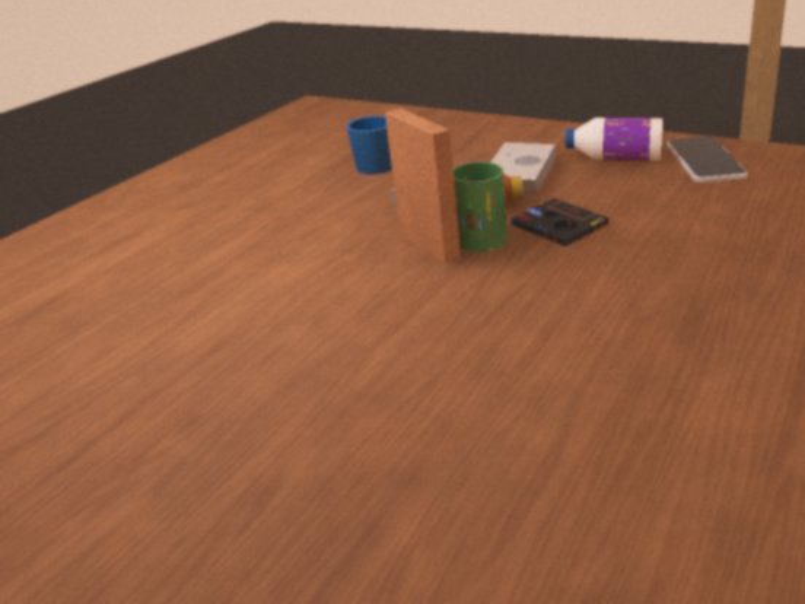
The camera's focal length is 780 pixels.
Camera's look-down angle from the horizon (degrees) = 31
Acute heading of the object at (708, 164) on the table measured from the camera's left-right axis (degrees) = 89
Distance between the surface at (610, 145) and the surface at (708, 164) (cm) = 13.6
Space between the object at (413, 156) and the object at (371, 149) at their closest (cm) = 19.3
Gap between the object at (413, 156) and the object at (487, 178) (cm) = 1.4
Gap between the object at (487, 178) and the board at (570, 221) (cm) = 2.1
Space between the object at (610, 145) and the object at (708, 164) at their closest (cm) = 1.7
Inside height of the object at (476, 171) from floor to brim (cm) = 8.1
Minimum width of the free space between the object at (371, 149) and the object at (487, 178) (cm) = 23.5
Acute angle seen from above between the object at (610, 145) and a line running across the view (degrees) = 17
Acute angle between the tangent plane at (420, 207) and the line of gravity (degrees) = 0
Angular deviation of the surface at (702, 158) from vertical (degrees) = 90
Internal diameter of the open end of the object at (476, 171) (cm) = 5.8
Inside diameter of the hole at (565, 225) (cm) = 3.1
